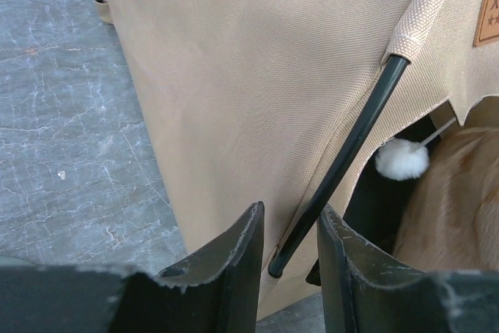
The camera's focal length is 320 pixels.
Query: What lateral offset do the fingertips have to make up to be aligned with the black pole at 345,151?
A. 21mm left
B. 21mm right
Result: B
